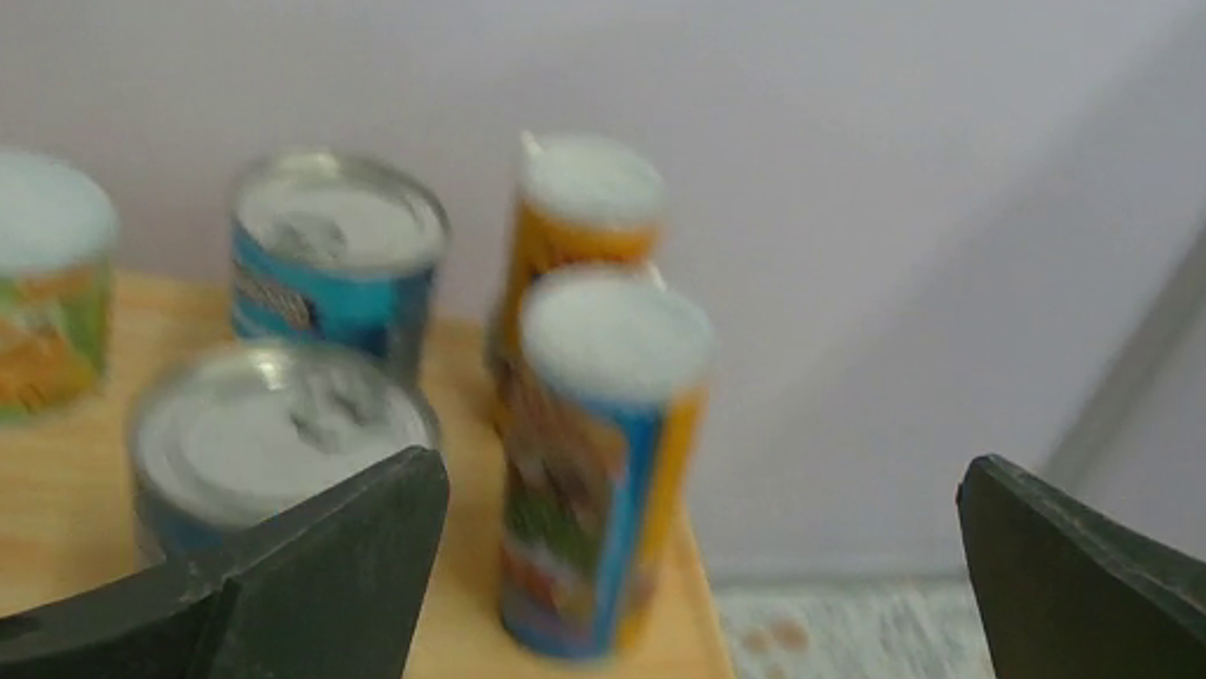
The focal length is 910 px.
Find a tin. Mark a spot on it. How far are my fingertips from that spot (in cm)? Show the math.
Where the fingertips would meet: at (693, 475), depth ≈ 14.9 cm
Tin: at (338, 232), depth ≈ 35.1 cm
Forward = object depth - fingertip depth = 35.1 - 14.9 = 20.2 cm
Right of the fingertips ≈ -14.3 cm
Down from the fingertips ≈ -6.8 cm
Total distance = sqrt(forward^2 + right^2 + down^2) = sqrt(20.2^2 + (-14.3)^2 + (-6.8)^2) = 25.7 cm
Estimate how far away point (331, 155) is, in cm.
38.4
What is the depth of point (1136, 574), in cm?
9.2
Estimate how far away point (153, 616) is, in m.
0.082
